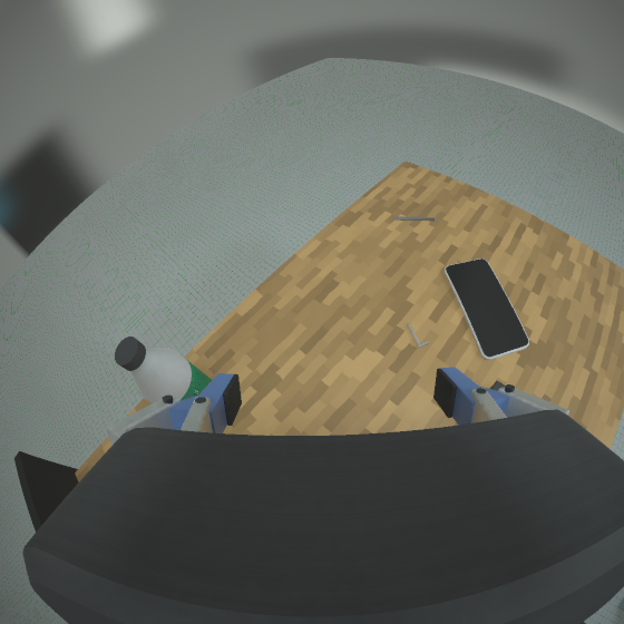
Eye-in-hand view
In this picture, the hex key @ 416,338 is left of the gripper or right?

For the hex key @ 416,338, it's right.

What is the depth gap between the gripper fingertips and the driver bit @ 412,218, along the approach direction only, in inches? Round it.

16 in from the fingertips.

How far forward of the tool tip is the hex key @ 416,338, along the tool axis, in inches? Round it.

I'd say 9 in.

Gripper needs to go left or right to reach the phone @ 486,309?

Right, no doubt.

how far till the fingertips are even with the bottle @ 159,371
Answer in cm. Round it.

Around 12 cm forward.

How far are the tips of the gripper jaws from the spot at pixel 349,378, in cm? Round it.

Estimated at 25 cm.

